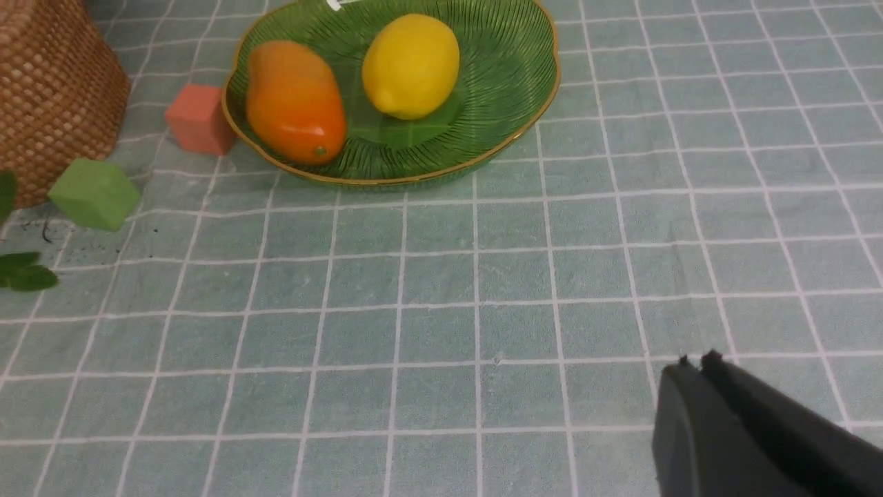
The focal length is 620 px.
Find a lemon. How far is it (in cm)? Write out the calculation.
Pixel: (412, 57)
Endpoints: (367, 50), (455, 82)
Span in the image = √((455 − 367)² + (82 − 50)²) = 94 px
Physical span ≈ 6.7 cm
Depth = focal length × physical span / span in the image = 620 × 6.7 / 94 = 44.2 cm
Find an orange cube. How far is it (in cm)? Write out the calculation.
Pixel: (201, 128)
Endpoints: (188, 85), (208, 153)
Span in the image = √((208 − 188)² + (153 − 85)²) = 71 px
Physical span ≈ 5.3 cm
Depth = focal length × physical span / span in the image = 620 × 5.3 / 71 = 46.3 cm
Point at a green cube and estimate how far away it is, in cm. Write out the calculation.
Pixel: (93, 194)
Endpoints: (74, 222), (116, 166)
Span in the image = √((116 − 74)² + (222 − 166)²) = 70 px
Physical span ≈ 5.1 cm
Depth = focal length × physical span / span in the image = 620 × 5.1 / 70 = 45.2 cm
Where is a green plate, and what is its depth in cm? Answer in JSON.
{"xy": [400, 154], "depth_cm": 46.5}
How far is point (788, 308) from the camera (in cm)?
36.7
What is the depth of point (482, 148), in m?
0.457
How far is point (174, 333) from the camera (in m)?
0.389
